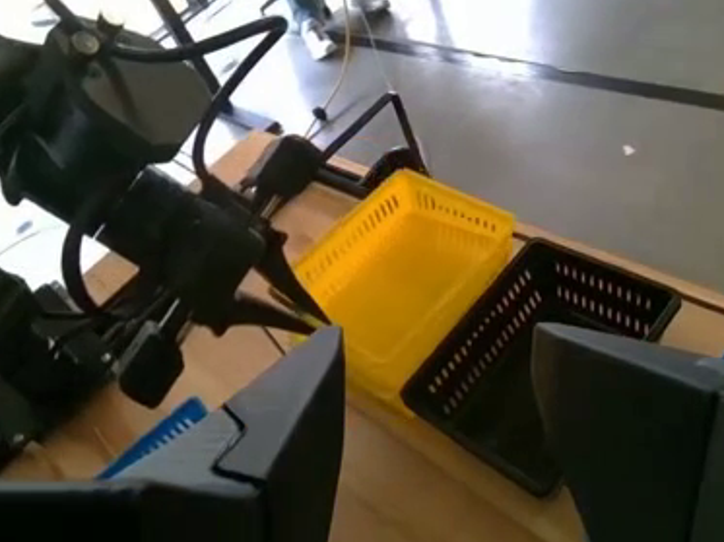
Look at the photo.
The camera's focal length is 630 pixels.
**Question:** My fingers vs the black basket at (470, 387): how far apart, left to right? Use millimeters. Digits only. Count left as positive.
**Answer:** -53

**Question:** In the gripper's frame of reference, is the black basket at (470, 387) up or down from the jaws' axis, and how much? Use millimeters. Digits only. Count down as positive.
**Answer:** 220

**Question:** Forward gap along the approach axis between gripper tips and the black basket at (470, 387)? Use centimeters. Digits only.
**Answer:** 32.1

